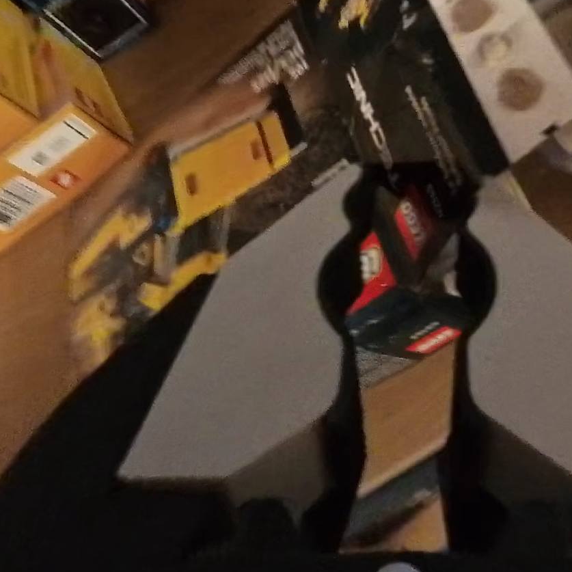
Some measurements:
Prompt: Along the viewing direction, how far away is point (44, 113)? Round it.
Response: Its depth is about 29 centimeters.

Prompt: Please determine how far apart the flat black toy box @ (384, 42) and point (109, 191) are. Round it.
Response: Just about 15 centimeters.

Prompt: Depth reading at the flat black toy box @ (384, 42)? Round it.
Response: Somewhere near 13 centimeters.

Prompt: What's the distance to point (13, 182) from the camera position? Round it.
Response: I'd say 31 centimeters.

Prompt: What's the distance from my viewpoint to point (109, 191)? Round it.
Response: Close to 25 centimeters.

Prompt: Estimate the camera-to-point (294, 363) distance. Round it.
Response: It's about 8 centimeters away.

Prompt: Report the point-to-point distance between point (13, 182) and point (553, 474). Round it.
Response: approx 31 centimeters

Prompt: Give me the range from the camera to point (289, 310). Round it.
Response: 9 centimeters.

